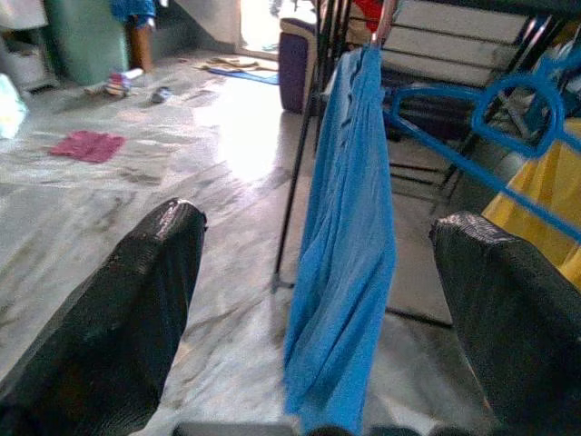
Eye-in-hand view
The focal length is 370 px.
### Give me the range from the camera to pixel (267, 331).
A) 91.0 cm
B) 153.5 cm
A

### Give me the range from the camera to pixel (490, 257).
A) 14.9 cm
B) 7.6 cm
B

### Give me the range from the camera to pixel (550, 357).
A) 3.7 cm
B) 6.1 cm
B

### Give me the range from the camera to pixel (509, 310).
A) 19.7 cm
B) 7.0 cm
C) 11.8 cm
B

### Give me the range from the camera to pixel (478, 249).
A) 5.7 cm
B) 8.1 cm
B

